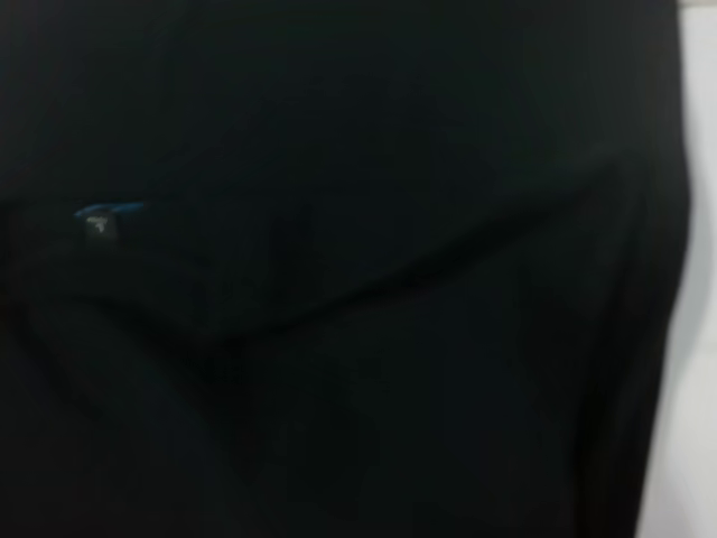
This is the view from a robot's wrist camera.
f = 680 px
Q1. How far does the camera sit from the surface at (454, 164) in centimeters? Tell me briefly.
A1. Around 29.7 cm.

Q2. Tell me the distance from the viewpoint to the surface at (412, 63). [centimeters] Tell me briefly.
A2. Somewhere near 32.6 cm.

Q3. Along the viewing direction, how far away is the surface at (297, 316) in centimeters? Tell me briefly.
A3. Estimated at 29.3 cm.

Q4. From this vantage point, how far off is the surface at (487, 30) in centimeters? Tell me briefly.
A4. Approximately 31.8 cm.

Q5. What is the distance between the camera and the surface at (503, 127) in centimeters? Tell me briefly.
A5. Roughly 29.6 cm.

Q6. What depth would a depth sensor at the camera report for the surface at (530, 105) in centimeters? Tell me briefly.
A6. Depth: 29.6 cm.

